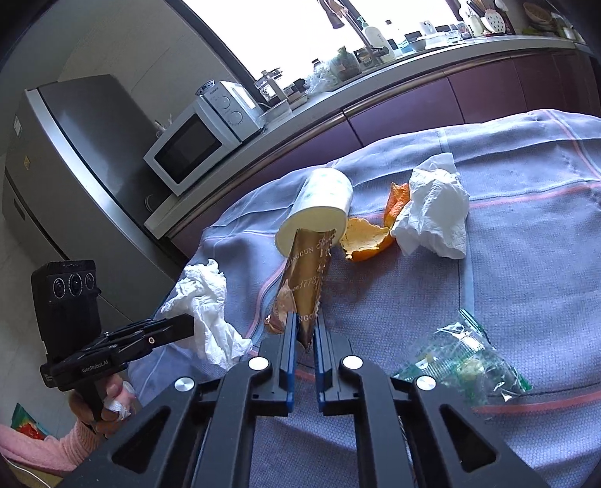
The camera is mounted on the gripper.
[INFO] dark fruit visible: no
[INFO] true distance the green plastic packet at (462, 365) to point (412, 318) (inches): 2.1
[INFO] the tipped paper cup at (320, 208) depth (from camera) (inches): 7.1
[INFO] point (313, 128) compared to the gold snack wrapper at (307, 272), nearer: gold snack wrapper at (307, 272)
